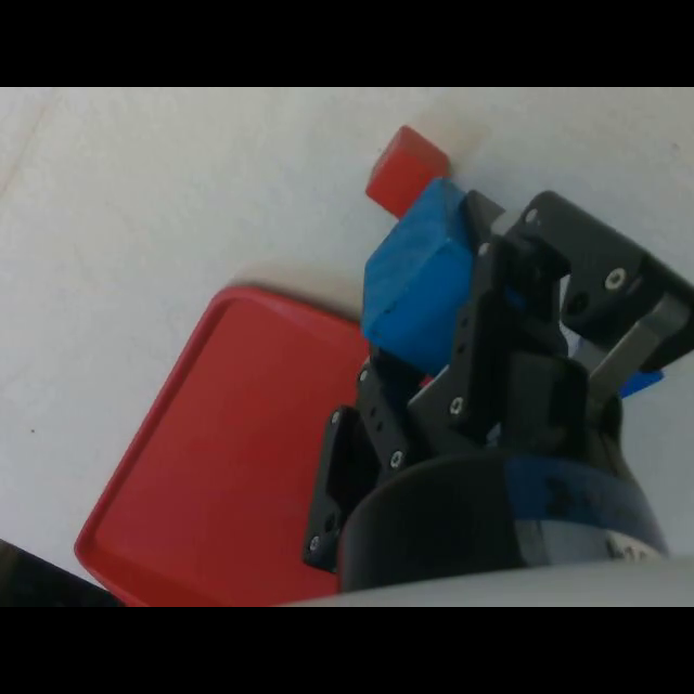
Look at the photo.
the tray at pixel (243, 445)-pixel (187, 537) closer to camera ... the tray at pixel (243, 445)
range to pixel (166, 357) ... 0.435 m
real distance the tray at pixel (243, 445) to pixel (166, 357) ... 0.087 m
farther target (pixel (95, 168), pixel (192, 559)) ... pixel (192, 559)
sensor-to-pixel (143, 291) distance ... 0.404 m
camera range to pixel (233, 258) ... 0.379 m
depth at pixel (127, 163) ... 0.352 m
